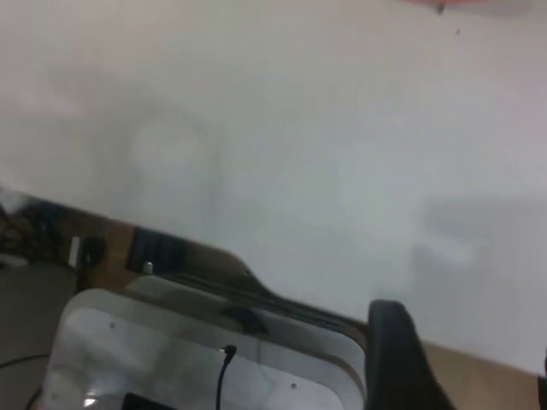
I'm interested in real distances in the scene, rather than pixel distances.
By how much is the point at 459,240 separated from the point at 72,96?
14.40 inches

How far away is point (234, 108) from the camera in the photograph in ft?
1.482

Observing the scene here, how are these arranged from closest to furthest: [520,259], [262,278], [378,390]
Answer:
1. [378,390]
2. [520,259]
3. [262,278]

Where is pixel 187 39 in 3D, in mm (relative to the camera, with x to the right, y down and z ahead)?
(-72, -150, 462)

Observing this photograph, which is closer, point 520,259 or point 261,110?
point 520,259

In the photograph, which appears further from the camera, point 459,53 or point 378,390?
point 459,53

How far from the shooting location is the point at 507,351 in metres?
0.399

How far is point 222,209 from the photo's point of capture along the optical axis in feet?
1.489

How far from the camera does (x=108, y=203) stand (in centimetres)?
48.0

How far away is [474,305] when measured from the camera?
40.5 cm

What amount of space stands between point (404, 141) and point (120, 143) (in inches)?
9.92

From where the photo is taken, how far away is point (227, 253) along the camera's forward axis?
17.81 inches

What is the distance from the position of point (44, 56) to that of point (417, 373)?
1.639 feet

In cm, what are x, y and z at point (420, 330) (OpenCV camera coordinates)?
(12.0, 9.6, 41.4)

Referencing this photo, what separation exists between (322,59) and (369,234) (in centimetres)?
15.1

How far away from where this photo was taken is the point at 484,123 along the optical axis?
404 mm

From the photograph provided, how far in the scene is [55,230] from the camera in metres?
1.392

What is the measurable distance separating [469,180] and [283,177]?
14.8 cm

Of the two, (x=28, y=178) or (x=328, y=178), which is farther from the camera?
(x=28, y=178)

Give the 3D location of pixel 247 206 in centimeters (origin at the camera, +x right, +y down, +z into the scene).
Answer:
(-1.9, -0.3, 44.9)

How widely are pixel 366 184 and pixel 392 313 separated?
318 millimetres

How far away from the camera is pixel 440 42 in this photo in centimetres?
41.2

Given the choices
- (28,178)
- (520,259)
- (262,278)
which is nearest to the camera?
(520,259)
